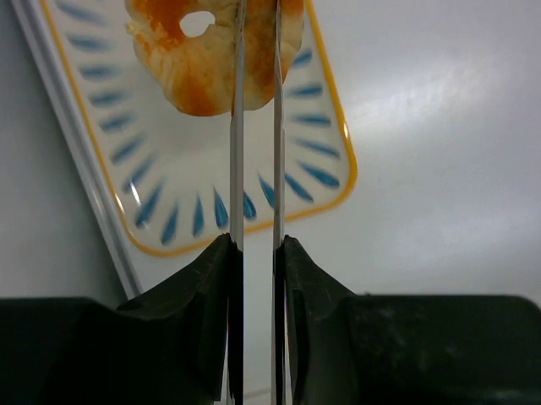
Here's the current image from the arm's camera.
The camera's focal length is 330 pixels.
**Which is more close to camera, the spot at pixel (205,271) or the spot at pixel (291,185)?**
the spot at pixel (205,271)

**How far does the camera sit from the spot at pixel (435,245)?**
0.385 m

**What distance is there between the spot at pixel (404,143) and the spot at pixel (435,245)?**
0.124 m

**How far back from the lens is the spot at pixel (492,172)?**
0.374 m

**How far away from the viewer does the spot at pixel (478,54) sit?**
0.360 m

**distance from camera to the spot at pixel (404,143)?**
0.372 m

